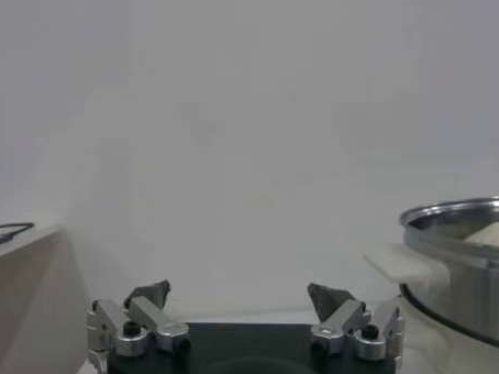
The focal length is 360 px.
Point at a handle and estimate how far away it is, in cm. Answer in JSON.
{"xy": [399, 263], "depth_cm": 32.0}
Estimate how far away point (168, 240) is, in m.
0.685
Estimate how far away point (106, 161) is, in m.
0.674
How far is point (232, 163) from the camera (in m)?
0.665
